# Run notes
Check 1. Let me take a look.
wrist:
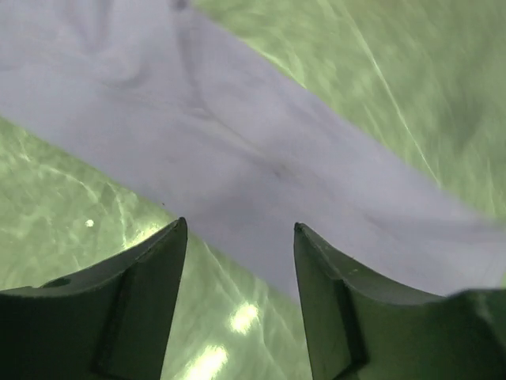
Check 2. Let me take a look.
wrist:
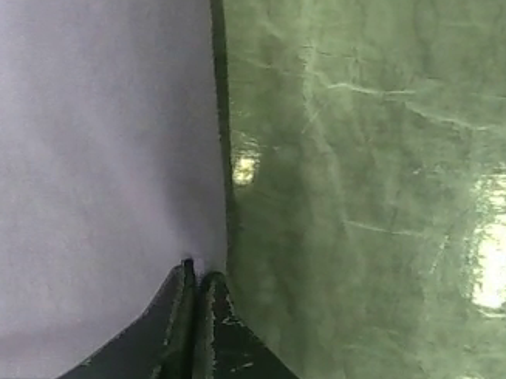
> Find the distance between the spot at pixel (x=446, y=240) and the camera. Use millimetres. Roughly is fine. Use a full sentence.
The estimated depth of the spot at pixel (x=446, y=240) from the camera is 149 millimetres.
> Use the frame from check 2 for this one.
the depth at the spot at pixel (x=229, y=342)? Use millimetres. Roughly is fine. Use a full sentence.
Relative to the camera, the spot at pixel (x=229, y=342) sits at a depth of 95 millimetres.
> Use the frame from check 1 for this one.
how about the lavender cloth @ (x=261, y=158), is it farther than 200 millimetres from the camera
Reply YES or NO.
YES.
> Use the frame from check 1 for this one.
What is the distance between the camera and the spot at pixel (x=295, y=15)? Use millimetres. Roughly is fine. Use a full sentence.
The camera is separated from the spot at pixel (x=295, y=15) by 376 millimetres.
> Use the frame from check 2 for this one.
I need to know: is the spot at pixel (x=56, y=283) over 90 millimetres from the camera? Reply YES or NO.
YES.
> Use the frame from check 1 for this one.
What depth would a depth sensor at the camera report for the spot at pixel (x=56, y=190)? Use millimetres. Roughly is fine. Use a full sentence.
Measured from the camera, the spot at pixel (x=56, y=190) is 297 millimetres away.
